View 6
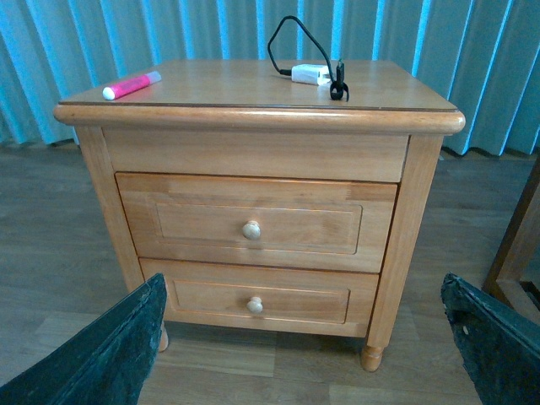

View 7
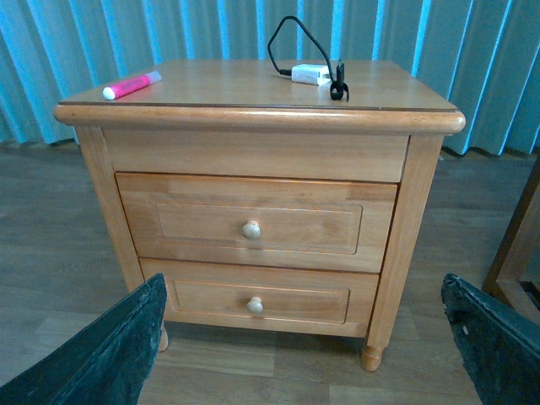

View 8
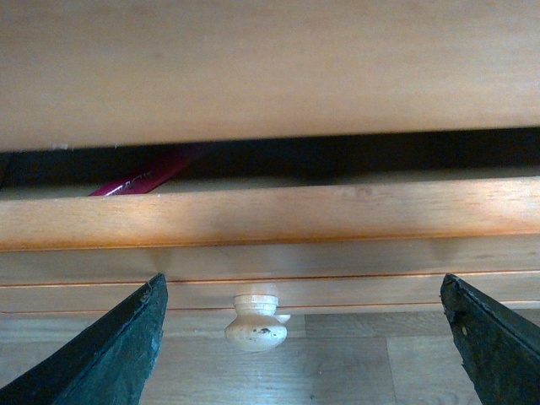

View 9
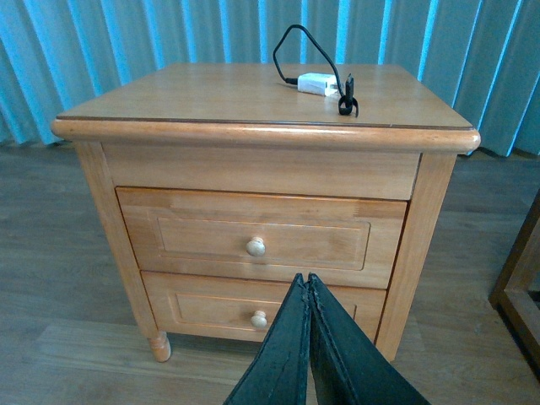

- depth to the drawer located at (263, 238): 45.2 centimeters
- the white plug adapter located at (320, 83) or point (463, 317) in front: The white plug adapter located at (320, 83)
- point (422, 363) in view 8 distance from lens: 41.0 centimeters
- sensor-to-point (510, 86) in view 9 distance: 126.3 centimeters
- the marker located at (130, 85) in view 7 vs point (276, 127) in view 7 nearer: Point (276, 127) in view 7
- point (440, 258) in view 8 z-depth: 9.2 centimeters
